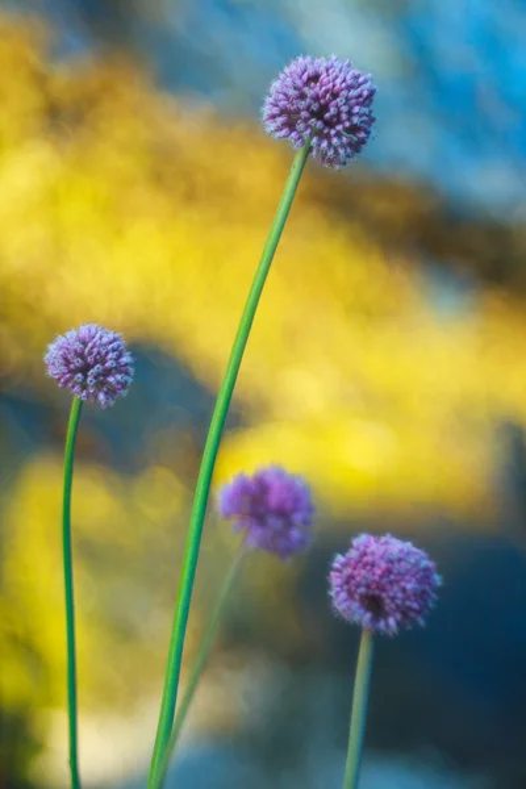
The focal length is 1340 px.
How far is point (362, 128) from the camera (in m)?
0.486
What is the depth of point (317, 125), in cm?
47.6
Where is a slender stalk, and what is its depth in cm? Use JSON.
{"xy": [211, 466], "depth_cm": 46.0}
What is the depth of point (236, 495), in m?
0.574
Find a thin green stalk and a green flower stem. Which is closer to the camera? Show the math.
Thin green stalk: pixel (70, 589), depth ≈ 50.0 cm
Green flower stem: pixel (200, 663), depth ≈ 56.9 cm
Compare the depths: 50.0 < 56.9
Answer: thin green stalk
